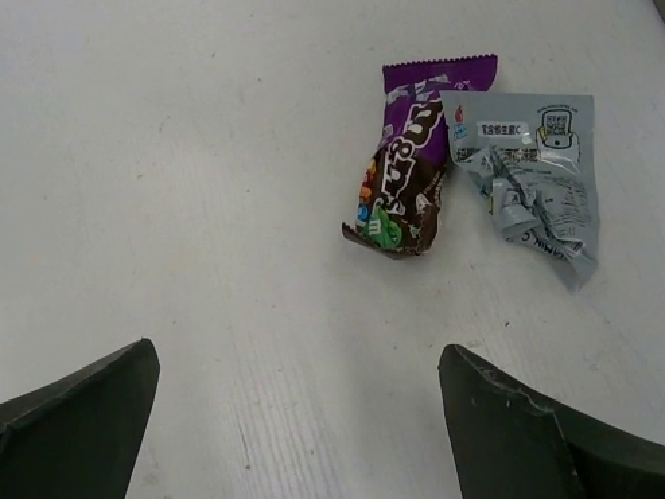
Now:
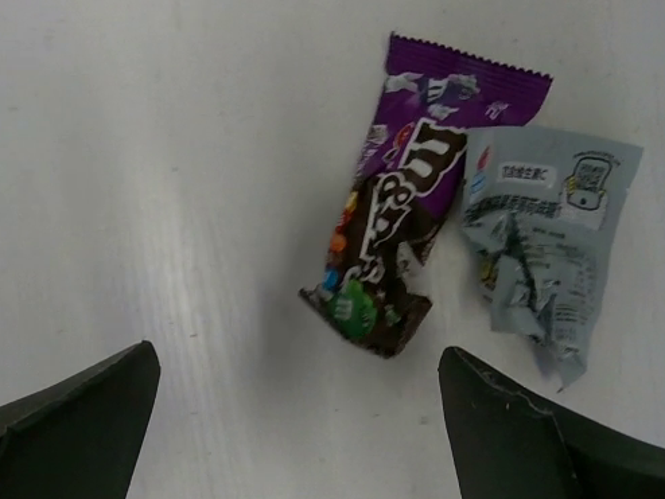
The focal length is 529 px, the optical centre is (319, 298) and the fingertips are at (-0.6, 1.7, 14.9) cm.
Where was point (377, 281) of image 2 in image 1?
[401, 214]
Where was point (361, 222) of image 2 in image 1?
[380, 174]
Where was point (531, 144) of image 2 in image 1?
[498, 106]
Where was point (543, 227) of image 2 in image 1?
[530, 168]
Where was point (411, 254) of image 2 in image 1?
[427, 201]
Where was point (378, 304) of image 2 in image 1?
[403, 225]
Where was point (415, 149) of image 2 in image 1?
[410, 123]
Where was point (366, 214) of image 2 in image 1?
[382, 168]
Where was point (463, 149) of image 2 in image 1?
[442, 110]
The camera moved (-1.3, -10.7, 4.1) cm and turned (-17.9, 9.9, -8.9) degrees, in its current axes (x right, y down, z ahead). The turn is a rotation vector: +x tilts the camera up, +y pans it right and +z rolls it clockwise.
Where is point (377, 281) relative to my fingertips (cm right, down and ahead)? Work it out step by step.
Same point in image 1: (401, 214)
Lens distortion: small
With the camera's turn undone = (401, 214) rotated by (17.9, -9.9, 8.9) degrees = (339, 41)
Parallax in y = 41 − 281 = -240 px
Pixels from centre = 41 − 298 = -257 px
Depth = (focal length × move down − pixels from centre × move ahead) / parallax = (529 × (-10.7) − (-257) × 4.1) / (-240) = (-5660.3 − (-1053.7)) / (-240) = -4606.6 / (-240) = 19.2 cm
Right of the camera = (x − centre x) × depth / focal length = (377 − 319) × 19.2 / 529 = 2.1 cm
Down from the camera = (y − centre y) × depth / focal length = (281 − 298) × 19.2 / 529 = -0.6 cm
Offset = (right, down, depth) − fingertips = (2.1, -0.6, 19.2) − (-0.6, 1.7, 14.9) = (2.7, -2.3, 4.3) cm
Between the fingers? no
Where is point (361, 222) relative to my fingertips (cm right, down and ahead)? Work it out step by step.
Same point in image 1: (380, 174)
Lens distortion: small
With the camera's turn undone = (380, 174) rotated by (17.9, -9.9, 8.9) degrees = (325, -13)
Parallax in y = -13 − 222 = -235 px
Pixels from centre = -13 − 298 = -311 px
Depth = (focal length × move down − pixels from centre × move ahead) / parallax = (529 × (-10.7) − (-311) × 4.1) / (-235) = (-5660.3 − (-1275.1)) / (-235) = -4385.2 / (-235) = 18.7 cm
Right of the camera = (x − centre x) × depth / focal length = (361 − 319) × 18.7 / 529 = 1.5 cm
Down from the camera = (y − centre y) × depth / focal length = (222 − 298) × 18.7 / 529 = -2.7 cm
Offset = (right, down, depth) − fingertips = (1.5, -2.7, 18.7) − (-0.6, 1.7, 14.9) = (2.1, -4.4, 3.8) cm
Between the fingers? no
